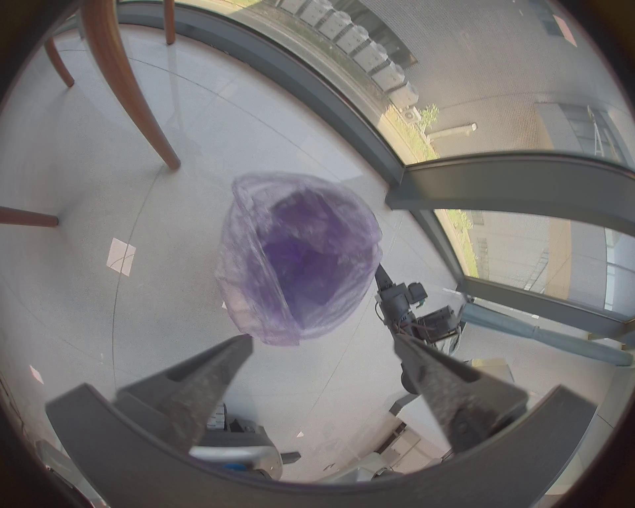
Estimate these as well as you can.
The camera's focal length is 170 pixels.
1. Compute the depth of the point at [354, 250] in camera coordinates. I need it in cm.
28 cm
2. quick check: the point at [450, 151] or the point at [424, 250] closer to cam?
the point at [450, 151]
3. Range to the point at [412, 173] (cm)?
56 cm
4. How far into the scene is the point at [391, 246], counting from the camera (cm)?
70 cm
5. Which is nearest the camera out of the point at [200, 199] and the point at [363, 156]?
the point at [200, 199]
